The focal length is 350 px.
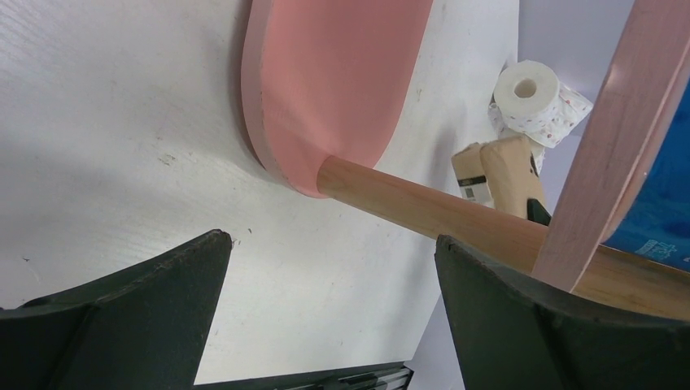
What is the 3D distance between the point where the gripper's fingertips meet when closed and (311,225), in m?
0.175

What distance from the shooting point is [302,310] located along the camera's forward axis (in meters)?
0.359

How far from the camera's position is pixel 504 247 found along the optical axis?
185 mm

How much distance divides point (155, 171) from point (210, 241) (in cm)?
8.4

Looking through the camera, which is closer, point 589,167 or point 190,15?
point 589,167

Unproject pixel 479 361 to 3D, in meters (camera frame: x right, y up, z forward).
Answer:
(0.039, -0.047, 0.100)

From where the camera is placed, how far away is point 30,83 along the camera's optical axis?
13.5 centimetres

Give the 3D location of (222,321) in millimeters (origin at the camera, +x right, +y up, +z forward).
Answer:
(-92, -93, 267)

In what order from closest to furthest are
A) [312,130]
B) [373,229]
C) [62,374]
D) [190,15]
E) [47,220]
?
[62,374], [47,220], [190,15], [312,130], [373,229]

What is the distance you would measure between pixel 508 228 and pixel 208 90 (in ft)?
0.595

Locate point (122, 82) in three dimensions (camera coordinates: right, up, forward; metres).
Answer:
(-0.102, 0.054, 0.161)

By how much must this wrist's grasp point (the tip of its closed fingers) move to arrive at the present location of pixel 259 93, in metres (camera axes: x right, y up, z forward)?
(-0.041, 0.076, 0.044)

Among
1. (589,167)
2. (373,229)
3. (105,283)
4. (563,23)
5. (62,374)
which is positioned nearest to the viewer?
(62,374)

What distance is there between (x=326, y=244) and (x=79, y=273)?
0.714 feet

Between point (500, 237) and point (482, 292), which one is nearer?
point (482, 292)

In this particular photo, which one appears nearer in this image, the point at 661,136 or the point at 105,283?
the point at 105,283

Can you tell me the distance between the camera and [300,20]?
199 millimetres

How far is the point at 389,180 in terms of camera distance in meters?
0.232

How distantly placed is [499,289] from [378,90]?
0.758ft

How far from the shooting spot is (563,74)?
73.5cm

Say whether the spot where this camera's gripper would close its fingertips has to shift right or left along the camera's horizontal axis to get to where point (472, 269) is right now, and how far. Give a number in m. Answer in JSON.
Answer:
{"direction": "right", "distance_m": 0.044}

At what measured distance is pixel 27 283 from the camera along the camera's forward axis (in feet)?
0.510

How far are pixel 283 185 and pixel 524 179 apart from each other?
359 mm

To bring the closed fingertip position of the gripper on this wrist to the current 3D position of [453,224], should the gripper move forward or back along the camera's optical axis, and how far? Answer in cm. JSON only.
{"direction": "forward", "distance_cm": 5.3}

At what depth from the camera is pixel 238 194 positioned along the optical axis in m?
0.240

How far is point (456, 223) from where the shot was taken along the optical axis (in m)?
0.201

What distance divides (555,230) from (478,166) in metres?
0.380
